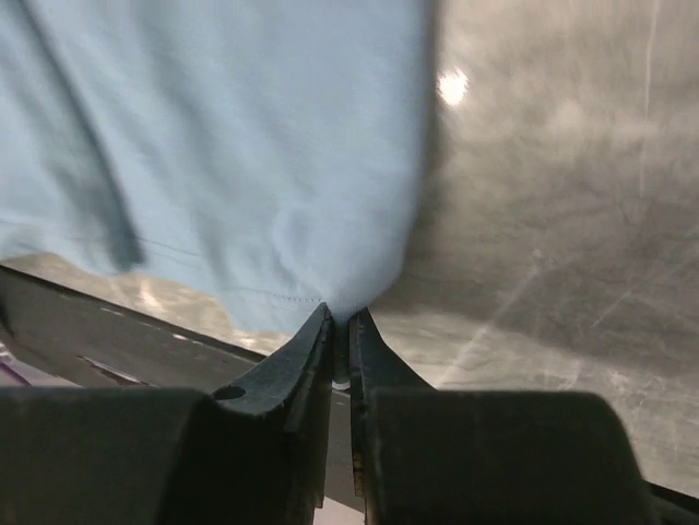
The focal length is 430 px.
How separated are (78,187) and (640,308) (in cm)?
21.9

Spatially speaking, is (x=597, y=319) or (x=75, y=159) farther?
(x=75, y=159)

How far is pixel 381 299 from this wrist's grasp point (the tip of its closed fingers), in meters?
0.020

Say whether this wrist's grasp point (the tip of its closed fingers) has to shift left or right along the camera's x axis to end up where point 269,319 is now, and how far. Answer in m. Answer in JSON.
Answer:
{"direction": "left", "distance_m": 0.034}

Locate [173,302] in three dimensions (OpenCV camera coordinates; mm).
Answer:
(-100, 23, 232)

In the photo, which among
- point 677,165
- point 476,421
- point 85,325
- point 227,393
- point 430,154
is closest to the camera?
point 476,421

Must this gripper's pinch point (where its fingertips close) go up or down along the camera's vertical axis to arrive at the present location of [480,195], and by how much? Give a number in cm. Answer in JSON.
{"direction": "up", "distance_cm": 3.7}

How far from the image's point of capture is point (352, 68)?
0.377ft

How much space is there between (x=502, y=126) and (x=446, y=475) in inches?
3.84

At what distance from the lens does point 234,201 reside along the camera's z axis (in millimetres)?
165

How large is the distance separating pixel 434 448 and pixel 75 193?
210mm

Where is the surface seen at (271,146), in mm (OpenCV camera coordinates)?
(-29, -38, 143)

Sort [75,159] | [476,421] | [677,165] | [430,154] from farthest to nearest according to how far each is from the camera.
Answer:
[75,159]
[430,154]
[677,165]
[476,421]

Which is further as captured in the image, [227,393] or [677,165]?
[677,165]

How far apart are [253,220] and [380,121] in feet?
0.228

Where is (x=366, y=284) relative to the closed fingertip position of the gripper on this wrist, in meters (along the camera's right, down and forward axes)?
(0.008, -0.010, 0.001)

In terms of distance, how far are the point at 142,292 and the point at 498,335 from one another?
195mm

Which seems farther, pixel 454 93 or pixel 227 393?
pixel 454 93

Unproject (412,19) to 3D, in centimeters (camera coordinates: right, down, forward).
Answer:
(1.3, -5.8, 10.2)

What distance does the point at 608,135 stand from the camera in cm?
9.9

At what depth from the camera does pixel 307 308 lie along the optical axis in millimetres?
168

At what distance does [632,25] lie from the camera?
8.7cm

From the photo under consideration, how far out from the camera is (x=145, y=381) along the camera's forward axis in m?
0.302

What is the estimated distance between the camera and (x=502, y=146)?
111 millimetres

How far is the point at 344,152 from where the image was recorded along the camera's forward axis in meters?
0.131

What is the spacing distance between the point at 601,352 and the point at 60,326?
0.350 meters

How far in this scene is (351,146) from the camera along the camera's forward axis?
12.9cm
